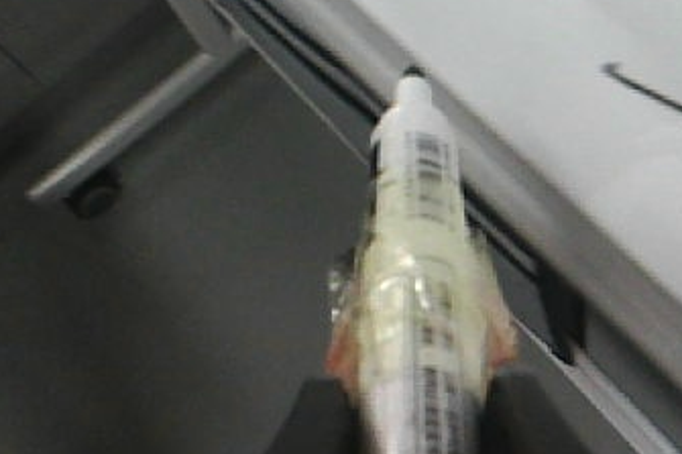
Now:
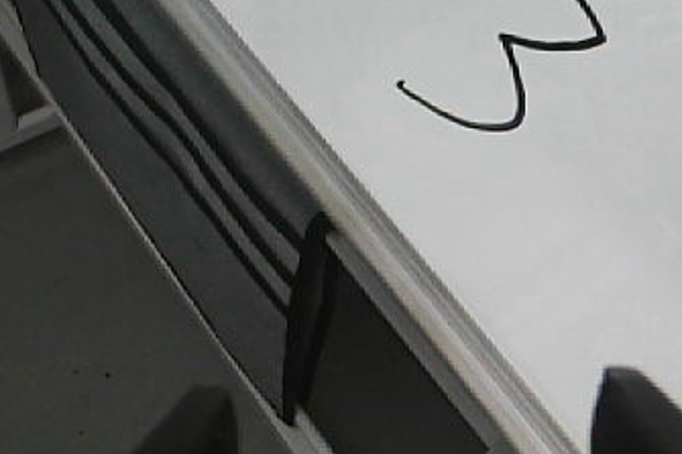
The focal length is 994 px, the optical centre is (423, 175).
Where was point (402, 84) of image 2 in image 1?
[615, 69]
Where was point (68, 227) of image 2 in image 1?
[305, 127]
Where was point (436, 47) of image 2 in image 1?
[659, 8]
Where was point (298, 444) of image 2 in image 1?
[582, 375]
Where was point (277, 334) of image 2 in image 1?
[528, 290]
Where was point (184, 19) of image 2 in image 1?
[296, 3]
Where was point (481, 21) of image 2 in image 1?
out of view
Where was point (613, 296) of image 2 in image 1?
out of view
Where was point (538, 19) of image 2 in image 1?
out of view
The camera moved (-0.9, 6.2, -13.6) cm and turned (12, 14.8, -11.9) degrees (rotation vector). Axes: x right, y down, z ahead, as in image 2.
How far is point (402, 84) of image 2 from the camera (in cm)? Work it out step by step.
Same point in image 1: (615, 69)
Lens distortion: small
Corrected for the turn = (615, 69) rotated by (-12, -14.8, 11.9) degrees = (353, 292)
Disparity in y = 292 - 84 = 208 px
Pixels from centre = 292 - 175 = 117 px
Depth = (focal length · move down - pixels from centre · move ahead) / disparity = (994 · 6.2 - 117 · (-13.6)) / 208 = (6162.8 - (-1591.2)) / 208 = 7754 / 208 = 37.3 cm
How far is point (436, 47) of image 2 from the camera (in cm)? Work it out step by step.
Same point in image 1: (659, 8)
Lens distortion: small
Corrected for the turn = (659, 8) rotated by (-12, -14.8, 11.9) degrees = (405, 243)
Disparity in y = 243 - 47 = 196 px
Pixels from centre = 243 - 175 = 68 px
Depth = (focal length · move down - pixels from centre · move ahead) / disparity = (994 · 6.2 - 68 · (-13.6)) / 196 = (6162.8 - (-924.8)) / 196 = 7087.6 / 196 = 36.2 cm
